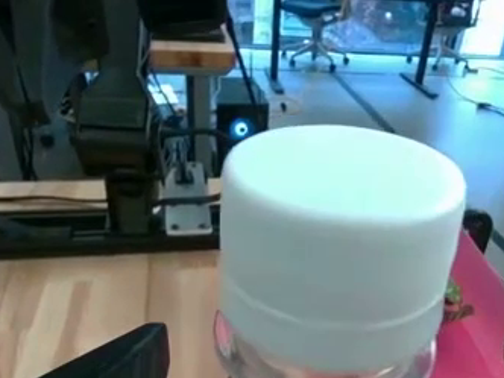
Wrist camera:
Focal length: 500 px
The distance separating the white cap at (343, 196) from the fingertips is 2.5 inches.
